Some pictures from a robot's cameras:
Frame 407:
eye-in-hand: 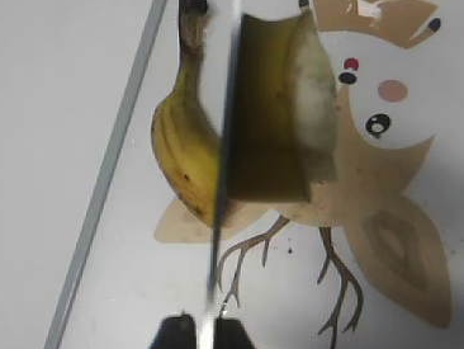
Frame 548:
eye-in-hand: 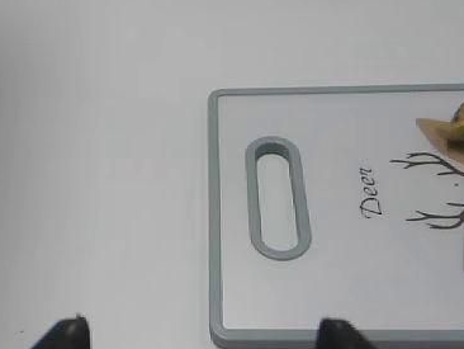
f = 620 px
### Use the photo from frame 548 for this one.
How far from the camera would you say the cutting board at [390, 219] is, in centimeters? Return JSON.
{"value_cm": 42.9}

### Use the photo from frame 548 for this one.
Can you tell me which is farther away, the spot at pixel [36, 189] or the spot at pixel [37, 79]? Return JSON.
{"value": "spot at pixel [37, 79]"}

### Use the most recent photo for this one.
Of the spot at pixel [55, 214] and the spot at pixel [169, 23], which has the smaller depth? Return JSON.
{"value": "spot at pixel [55, 214]"}

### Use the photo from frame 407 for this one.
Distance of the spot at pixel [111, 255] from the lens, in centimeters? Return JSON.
{"value_cm": 31.0}

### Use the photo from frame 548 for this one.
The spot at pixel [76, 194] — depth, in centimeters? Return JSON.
{"value_cm": 44.7}

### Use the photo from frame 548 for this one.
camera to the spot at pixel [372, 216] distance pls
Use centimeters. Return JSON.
{"value_cm": 43.0}

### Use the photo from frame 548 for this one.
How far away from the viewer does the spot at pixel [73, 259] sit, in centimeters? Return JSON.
{"value_cm": 40.9}

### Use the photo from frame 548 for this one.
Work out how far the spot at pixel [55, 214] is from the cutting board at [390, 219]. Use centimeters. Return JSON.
{"value_cm": 23.3}

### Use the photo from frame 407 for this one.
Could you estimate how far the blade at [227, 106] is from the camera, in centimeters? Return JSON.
{"value_cm": 31.5}

